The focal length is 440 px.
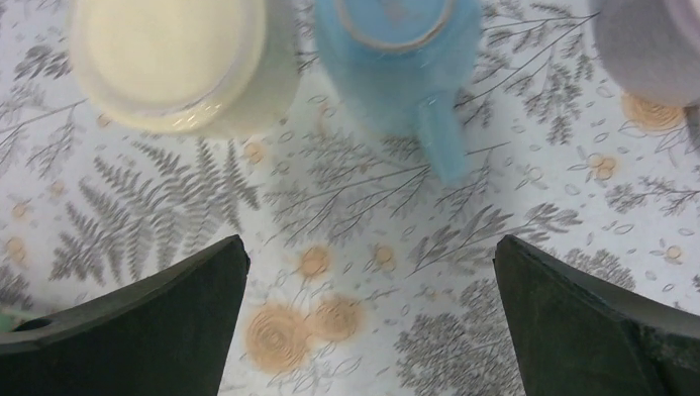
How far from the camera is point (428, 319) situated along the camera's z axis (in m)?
0.273

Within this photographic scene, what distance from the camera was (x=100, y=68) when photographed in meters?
0.210

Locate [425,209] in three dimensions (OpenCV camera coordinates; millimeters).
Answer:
(48, 7, 273)

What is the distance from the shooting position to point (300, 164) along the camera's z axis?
11.17 inches

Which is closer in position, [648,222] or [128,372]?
[128,372]

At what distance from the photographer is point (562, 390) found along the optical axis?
95mm

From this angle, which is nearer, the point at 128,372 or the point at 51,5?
the point at 128,372

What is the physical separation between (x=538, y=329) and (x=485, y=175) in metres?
0.169

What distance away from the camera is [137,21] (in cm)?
20.7

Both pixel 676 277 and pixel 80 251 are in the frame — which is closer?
pixel 676 277

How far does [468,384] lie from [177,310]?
0.732ft

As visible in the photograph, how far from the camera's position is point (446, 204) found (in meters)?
0.271

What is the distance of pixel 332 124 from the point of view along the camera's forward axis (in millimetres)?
280

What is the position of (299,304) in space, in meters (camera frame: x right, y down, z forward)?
(-0.032, 0.069, 0.285)

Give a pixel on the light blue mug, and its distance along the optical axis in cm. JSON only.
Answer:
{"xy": [394, 4], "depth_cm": 16.2}

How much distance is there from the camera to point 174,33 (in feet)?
0.673

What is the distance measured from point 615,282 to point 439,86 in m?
0.174

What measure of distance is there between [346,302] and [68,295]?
193 mm
